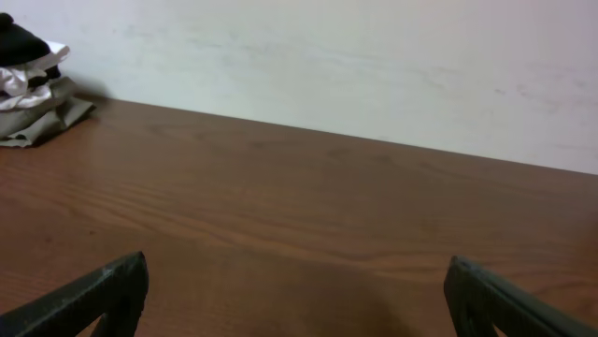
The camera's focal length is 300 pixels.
Not the pixel distance, the real one: how far is the spot at (262, 36) from the spot at (591, 237)? Answer in a sentence.
Answer: distance from the spot at (262, 36) to the spot at (591, 237) is roughly 58.2 centimetres
The spot at (454, 112): more than 130 centimetres from the lens or not?
Answer: No
35 centimetres: is the spot at (104, 81) farther than that from the camera?
Answer: Yes
Which is nearer to us in this shot, the spot at (203, 28) or the spot at (591, 237)? Answer in a sentence.
Answer: Measured from the camera, the closer of the spot at (203, 28) and the spot at (591, 237) is the spot at (591, 237).
What's the depth of the spot at (320, 291) in this frame? Answer in a sentence.
Answer: The spot at (320, 291) has a depth from the camera of 29.0 centimetres.
If you measured from the camera, how much farther would the spot at (262, 36) be than the spot at (562, 322)? Answer in a sentence.
Answer: Seen from the camera, the spot at (262, 36) lies further off than the spot at (562, 322) by about 48.1 centimetres.
Distance between the spot at (203, 28) and the spot at (104, 81) please
Answer in a sentence.
Answer: The straight-line distance between the spot at (203, 28) and the spot at (104, 81) is 25.9 centimetres.
How far do you reckon the spot at (454, 112) is from the spot at (562, 322)? Reply in plain English.
Answer: Straight-line distance, the spot at (454, 112) to the spot at (562, 322): 56.0 centimetres.
